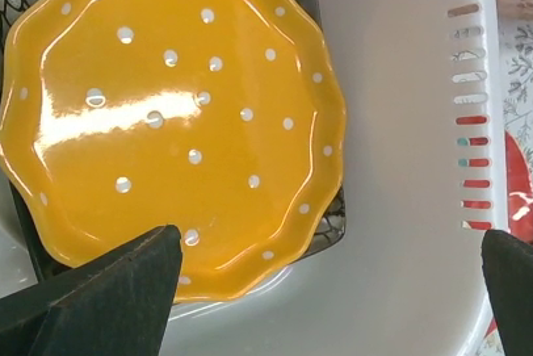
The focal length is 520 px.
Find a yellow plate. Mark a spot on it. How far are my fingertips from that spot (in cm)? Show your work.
Where the fingertips would meet: pixel (330, 239), depth: about 14.9 cm
Yellow plate: pixel (171, 89), depth: about 27.9 cm
Ahead = object depth - fingertip depth = 27.9 - 14.9 = 13.0 cm
Right of the fingertips: about -8.7 cm
Down from the fingertips: about -6.5 cm
Straight-line distance = sqrt(ahead^2 + right^2 + down^2) = sqrt(13.0^2 + (-8.7)^2 + (-6.5)^2) = 16.9 cm
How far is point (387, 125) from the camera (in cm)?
32.4
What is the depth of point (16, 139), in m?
0.23
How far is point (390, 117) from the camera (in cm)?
32.1
